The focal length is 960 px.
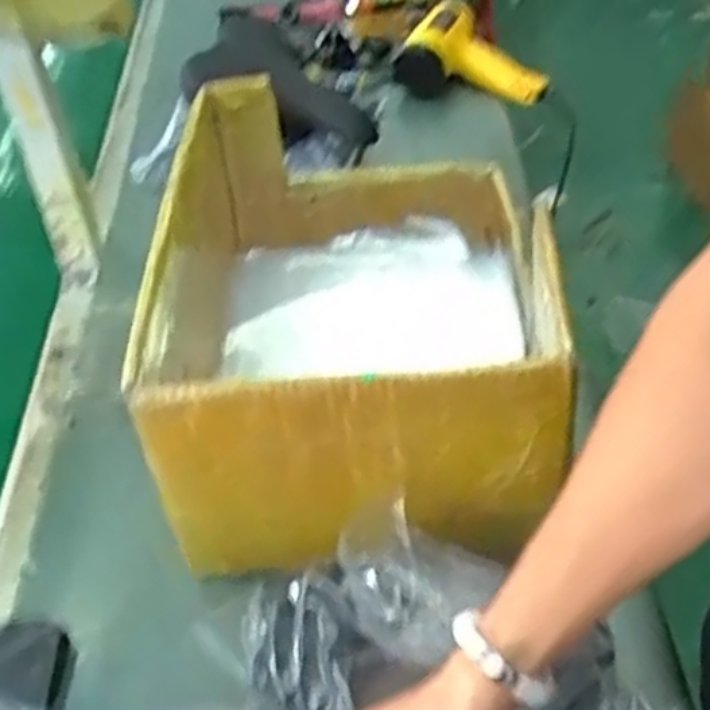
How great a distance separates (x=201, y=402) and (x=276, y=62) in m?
0.81

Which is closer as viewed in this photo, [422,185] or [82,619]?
[82,619]

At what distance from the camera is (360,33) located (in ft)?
4.50

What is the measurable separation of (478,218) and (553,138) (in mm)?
1634

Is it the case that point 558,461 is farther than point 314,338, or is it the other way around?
point 314,338

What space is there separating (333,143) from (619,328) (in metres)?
1.11

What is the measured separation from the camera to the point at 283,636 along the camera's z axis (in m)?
0.64

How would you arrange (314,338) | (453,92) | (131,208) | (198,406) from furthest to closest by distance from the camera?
(453,92) > (131,208) > (314,338) > (198,406)

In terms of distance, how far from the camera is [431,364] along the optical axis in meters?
0.98

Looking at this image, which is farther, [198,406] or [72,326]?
[72,326]

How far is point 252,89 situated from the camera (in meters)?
0.90

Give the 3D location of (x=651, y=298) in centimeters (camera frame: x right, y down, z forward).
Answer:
(69.8, -13.4, 226.3)

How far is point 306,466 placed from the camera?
65.0cm

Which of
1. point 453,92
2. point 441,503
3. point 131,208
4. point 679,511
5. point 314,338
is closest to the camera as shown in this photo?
point 679,511

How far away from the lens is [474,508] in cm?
69.2

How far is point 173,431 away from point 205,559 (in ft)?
0.44

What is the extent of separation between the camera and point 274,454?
0.64 metres

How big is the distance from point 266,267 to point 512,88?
45.9 cm

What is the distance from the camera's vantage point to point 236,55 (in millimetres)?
1245

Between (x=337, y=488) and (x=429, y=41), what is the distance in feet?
2.69

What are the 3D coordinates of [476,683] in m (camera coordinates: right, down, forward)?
(0.061, 0.167, 0.492)

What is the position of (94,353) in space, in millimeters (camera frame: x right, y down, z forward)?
(-259, -1, 952)

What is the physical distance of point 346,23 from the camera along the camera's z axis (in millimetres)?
1387
